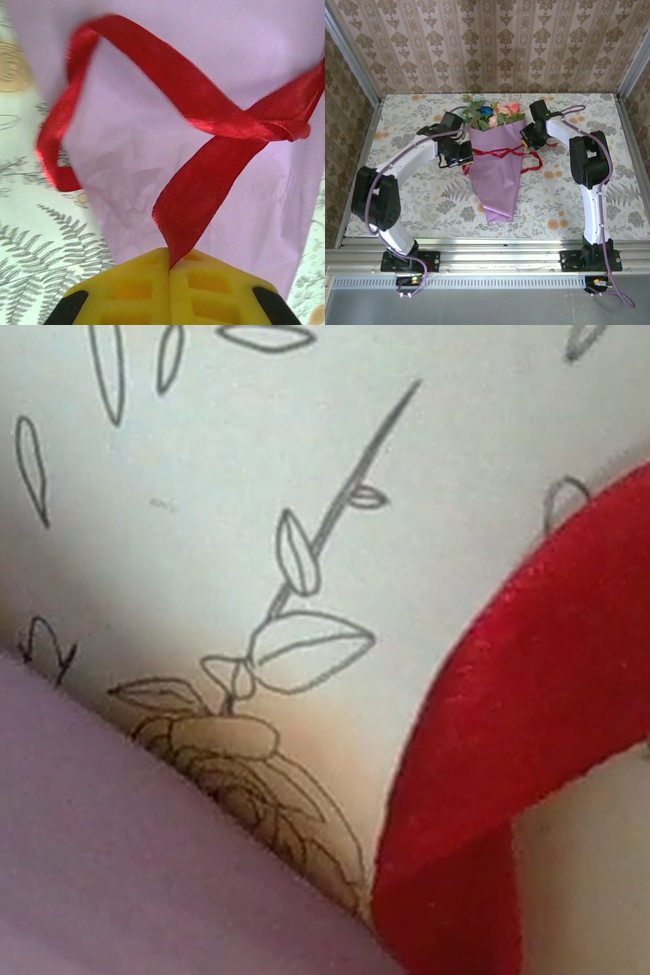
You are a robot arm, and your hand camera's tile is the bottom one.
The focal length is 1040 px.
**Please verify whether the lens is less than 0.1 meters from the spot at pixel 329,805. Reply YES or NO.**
YES.

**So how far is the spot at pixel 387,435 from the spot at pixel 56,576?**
0.035 meters.

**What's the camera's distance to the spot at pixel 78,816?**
0.084 meters.

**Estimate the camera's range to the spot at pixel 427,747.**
0.072 meters.

